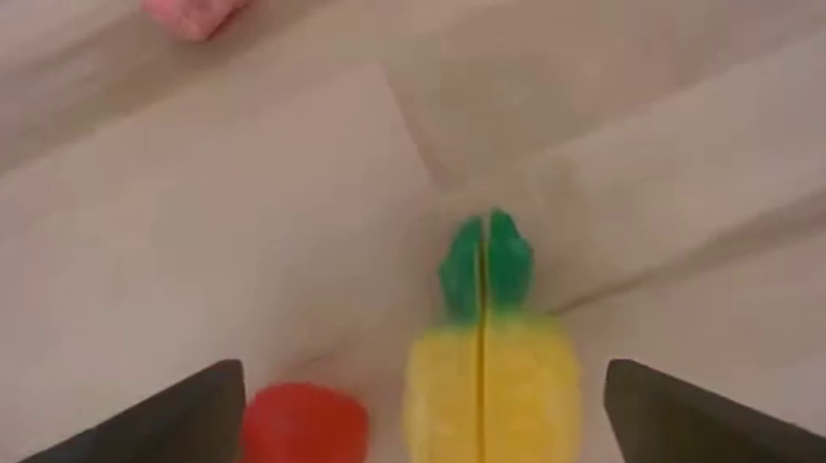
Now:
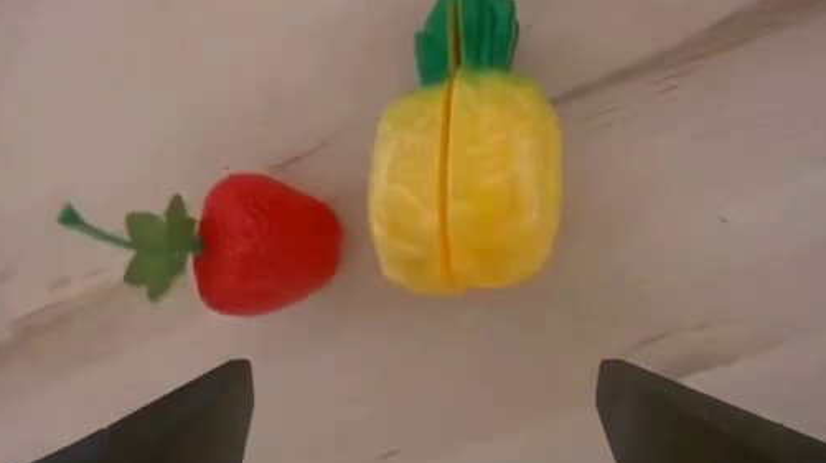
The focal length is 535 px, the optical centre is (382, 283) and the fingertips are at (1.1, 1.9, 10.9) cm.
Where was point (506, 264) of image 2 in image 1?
out of view
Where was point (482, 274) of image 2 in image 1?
out of view
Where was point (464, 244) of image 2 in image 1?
out of view
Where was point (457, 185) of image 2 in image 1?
[493, 423]
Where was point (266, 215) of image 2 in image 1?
[304, 429]
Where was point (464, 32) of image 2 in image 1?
[490, 282]
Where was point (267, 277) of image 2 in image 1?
out of view
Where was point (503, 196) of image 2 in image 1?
[536, 436]
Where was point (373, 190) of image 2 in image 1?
[411, 417]
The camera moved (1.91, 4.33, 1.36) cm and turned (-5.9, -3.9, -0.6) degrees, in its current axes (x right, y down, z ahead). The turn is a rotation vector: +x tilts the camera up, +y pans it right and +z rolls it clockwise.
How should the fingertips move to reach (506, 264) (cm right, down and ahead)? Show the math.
In image 1: out of view, so can't triangulate
Depth ≈ 12.1 cm
Right of the camera = (x − centre x) × depth / focal length = (506 − 382) × 12.1 / 535 = 2.8 cm
Down from the camera = (y − centre y) × depth / focal length = (264 − 283) × 12.1 / 535 = -0.4 cm
From the fingertips = (right, down, depth) − fingertips = (2.8, -0.4, 12.1) − (1.1, 1.9, 10.9) = (1.7, -2.3, 1.2) cm
Would the fingertips close on that exact spot? no
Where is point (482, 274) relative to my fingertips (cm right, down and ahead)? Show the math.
In image 1: out of view, so can't triangulate
Depth ≈ 12.2 cm
Right of the camera = (x − centre x) × depth / focal length = (482 − 382) × 12.2 / 535 = 2.3 cm
Down from the camera = (y − centre y) × depth / focal length = (274 − 283) × 12.2 / 535 = -0.2 cm
From the fingertips = (right, down, depth) − fingertips = (2.3, -0.2, 12.2) − (1.1, 1.9, 10.9) = (1.2, -2.1, 1.3) cm
Would the fingertips close on that exact spot? no
